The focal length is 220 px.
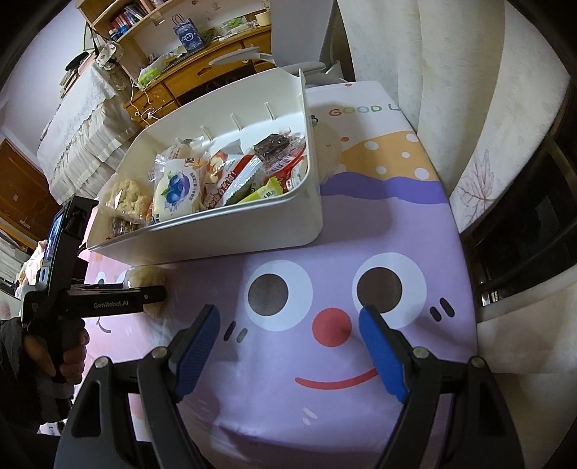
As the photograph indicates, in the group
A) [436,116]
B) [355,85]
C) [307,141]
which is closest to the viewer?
[307,141]

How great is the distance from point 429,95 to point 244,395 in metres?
0.350

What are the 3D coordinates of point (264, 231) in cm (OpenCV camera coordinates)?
(-2.0, -1.3, 17.2)

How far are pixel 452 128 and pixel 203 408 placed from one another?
1.242 ft

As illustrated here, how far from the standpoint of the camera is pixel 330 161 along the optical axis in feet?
0.802

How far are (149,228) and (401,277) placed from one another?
0.221 meters

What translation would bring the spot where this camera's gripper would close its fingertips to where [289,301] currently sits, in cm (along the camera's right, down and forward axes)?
(-0.2, 1.1, 6.4)

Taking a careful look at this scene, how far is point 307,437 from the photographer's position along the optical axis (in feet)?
0.451

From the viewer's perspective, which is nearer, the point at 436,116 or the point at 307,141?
the point at 307,141

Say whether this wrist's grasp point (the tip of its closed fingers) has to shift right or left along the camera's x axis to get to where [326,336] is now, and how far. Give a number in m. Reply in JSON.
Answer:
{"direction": "right", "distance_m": 0.030}

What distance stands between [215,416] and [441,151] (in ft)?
1.198

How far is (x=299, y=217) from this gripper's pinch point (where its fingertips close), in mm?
65

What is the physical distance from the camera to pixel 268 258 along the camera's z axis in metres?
0.217

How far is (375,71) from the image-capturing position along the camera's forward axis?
329mm

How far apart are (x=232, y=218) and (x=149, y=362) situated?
10.8 centimetres

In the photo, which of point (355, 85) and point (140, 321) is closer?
point (140, 321)

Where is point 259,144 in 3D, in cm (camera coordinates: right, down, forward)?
(-3.9, -13.4, 26.2)

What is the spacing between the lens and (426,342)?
0.144 m

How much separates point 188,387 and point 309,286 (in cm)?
13.9

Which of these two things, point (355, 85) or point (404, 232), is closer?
point (404, 232)

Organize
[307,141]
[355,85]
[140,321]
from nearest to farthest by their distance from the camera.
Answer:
[307,141] < [140,321] < [355,85]

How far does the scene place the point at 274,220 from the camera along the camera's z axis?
15.6cm

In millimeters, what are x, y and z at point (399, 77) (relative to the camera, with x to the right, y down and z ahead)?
(159, -250, 220)

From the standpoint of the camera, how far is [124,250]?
20.4cm

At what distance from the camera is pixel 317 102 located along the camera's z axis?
30.7cm

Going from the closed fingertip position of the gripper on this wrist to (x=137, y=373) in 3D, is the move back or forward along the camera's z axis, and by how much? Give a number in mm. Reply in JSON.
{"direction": "back", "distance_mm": 72}

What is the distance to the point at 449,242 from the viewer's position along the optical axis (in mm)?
168
